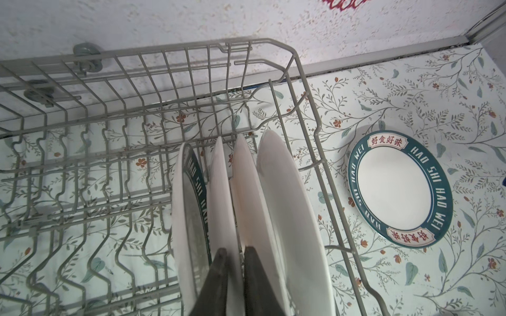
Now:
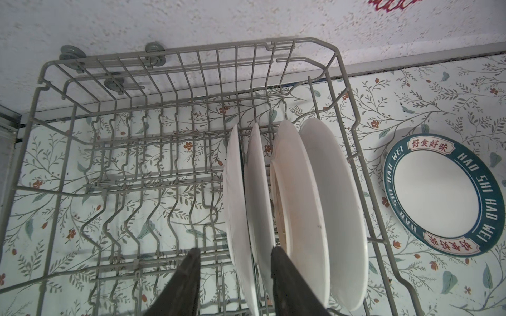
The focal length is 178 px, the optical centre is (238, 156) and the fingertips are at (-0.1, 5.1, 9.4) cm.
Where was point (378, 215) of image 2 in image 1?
[343, 218]
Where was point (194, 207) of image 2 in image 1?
[152, 234]
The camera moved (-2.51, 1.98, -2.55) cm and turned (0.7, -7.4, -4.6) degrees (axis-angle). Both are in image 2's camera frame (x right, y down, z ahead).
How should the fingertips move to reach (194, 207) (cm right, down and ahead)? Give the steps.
In image 1: (152, 234)
Lens distortion: small
Without the rotation = (152, 234) rotated by (-0.7, 7.4, 4.6) degrees = (173, 226)
Shift in x = 173 − 194 = -21 px
Pixels from centre = 173 − 238 = -65 px
Depth = (focal length × move right − pixels from centre × move ahead) / shift = (178 × (-2.51) − (-65) × (-2.55)) / (-21) = (-446.78 − 165.75) / (-21) = -612.53 / (-21) = 29.2 cm
Right of the camera ≈ -7.1 cm
Down from the camera ≈ 7.9 cm
Offset = (right, down, depth) − fingertips = (-7.1, 7.9, 29.2) − (-0.1, 5.1, 9.4) = (-7.0, 2.8, 19.8) cm
Would closing now pinch that exact spot? no
